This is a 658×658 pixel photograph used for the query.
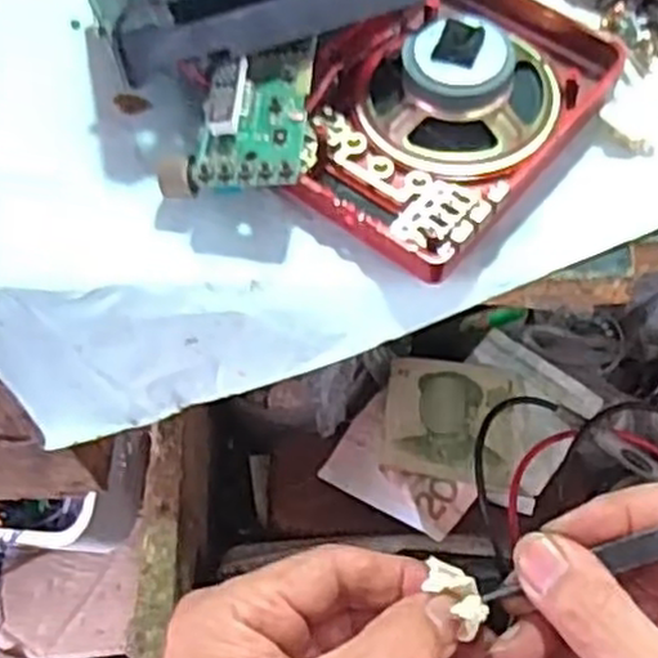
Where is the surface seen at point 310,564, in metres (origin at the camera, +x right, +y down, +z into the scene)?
(-0.006, 0.075, 0.272)

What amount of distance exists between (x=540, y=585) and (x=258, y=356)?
0.12 m

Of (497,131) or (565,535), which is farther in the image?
(497,131)

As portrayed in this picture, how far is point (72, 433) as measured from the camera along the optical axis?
12.27 inches

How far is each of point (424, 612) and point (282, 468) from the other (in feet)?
0.48

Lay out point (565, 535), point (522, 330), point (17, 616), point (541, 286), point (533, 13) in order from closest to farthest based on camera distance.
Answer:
point (565, 535)
point (541, 286)
point (533, 13)
point (522, 330)
point (17, 616)

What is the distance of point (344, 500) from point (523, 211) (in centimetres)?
16.2

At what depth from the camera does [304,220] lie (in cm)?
29.1

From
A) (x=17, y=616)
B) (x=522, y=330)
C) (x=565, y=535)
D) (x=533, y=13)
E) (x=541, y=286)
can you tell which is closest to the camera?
(x=565, y=535)

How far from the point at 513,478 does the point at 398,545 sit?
6.1 cm

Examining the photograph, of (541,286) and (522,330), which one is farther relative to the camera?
(522,330)

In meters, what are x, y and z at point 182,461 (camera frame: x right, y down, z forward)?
(-0.060, 0.054, 0.348)

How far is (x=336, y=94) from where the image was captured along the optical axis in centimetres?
31.1

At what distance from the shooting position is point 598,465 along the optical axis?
16.11 inches

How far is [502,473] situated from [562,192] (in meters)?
0.14

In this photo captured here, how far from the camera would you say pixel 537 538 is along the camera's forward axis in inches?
10.25

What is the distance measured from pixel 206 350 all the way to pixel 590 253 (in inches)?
5.28

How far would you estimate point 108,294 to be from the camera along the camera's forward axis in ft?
0.93

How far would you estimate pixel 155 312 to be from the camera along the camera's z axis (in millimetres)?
284

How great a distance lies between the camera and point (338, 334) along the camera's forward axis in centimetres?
28.5

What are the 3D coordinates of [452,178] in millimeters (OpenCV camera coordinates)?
(42, -51, 290)

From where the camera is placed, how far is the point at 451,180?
0.29 metres

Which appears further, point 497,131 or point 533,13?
point 533,13
